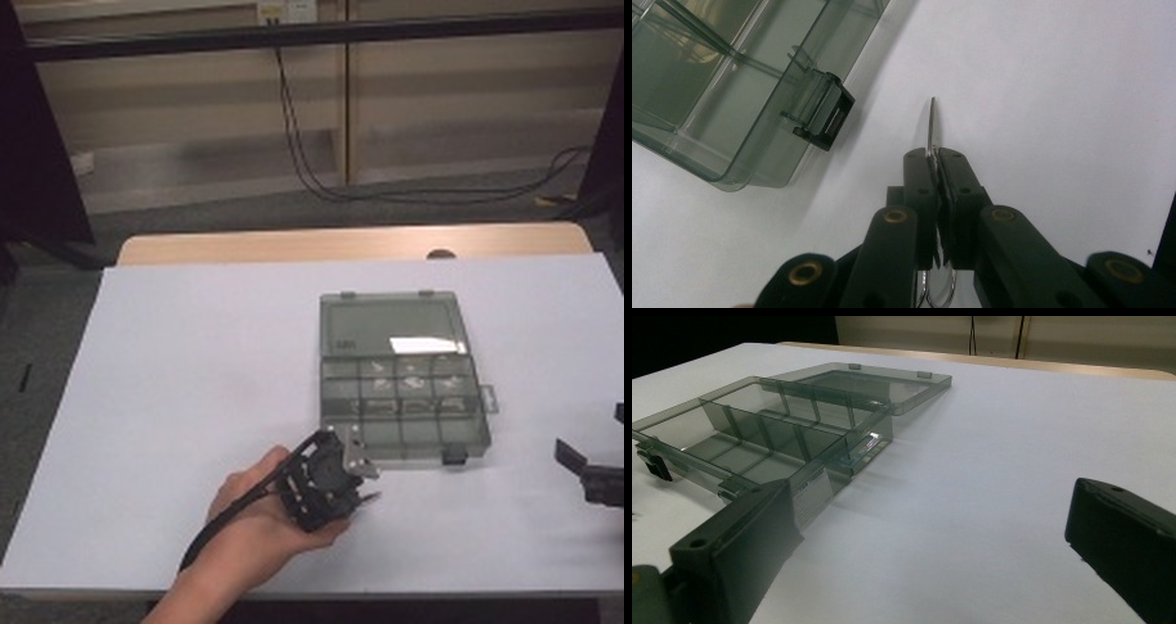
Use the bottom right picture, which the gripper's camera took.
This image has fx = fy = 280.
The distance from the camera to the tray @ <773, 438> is 0.250 metres.
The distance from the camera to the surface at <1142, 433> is 0.238 metres.
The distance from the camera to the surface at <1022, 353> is 1.391 metres.
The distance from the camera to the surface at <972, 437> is 0.258 metres.
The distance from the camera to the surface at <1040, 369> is 0.428 metres.
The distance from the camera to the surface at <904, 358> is 0.453 metres.
